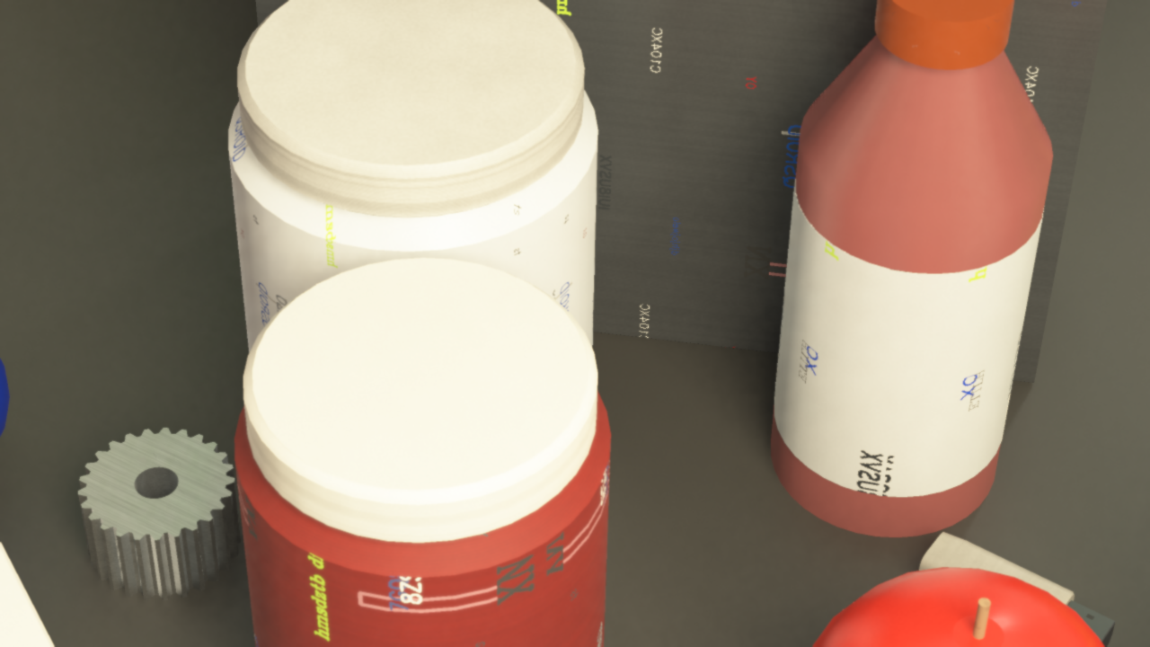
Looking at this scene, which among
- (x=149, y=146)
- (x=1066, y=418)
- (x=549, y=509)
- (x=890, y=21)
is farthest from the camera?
(x=149, y=146)

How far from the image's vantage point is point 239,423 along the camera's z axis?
540 mm

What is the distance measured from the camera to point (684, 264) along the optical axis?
2.204 feet

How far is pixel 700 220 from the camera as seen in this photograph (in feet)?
2.167

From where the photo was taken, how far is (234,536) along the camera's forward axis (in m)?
0.627

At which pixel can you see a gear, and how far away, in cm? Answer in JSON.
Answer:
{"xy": [160, 513], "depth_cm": 61.2}

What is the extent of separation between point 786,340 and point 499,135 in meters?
0.106

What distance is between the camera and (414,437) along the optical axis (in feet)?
1.675

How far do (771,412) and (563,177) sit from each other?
124 mm

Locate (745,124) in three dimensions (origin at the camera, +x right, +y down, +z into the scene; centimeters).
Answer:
(4.3, -5.0, 63.7)

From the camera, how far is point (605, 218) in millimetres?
665

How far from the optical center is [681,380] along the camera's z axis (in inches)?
26.80

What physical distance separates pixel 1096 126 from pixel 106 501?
32.7 cm

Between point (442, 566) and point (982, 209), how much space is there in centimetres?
15.2

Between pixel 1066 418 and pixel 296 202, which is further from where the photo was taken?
pixel 1066 418

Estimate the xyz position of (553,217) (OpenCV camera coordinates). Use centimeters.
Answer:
(-0.5, -2.4, 57.5)

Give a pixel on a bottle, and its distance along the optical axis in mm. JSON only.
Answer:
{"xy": [908, 272], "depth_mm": 580}

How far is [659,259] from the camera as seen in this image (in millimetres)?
672

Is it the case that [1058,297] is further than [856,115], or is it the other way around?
[1058,297]
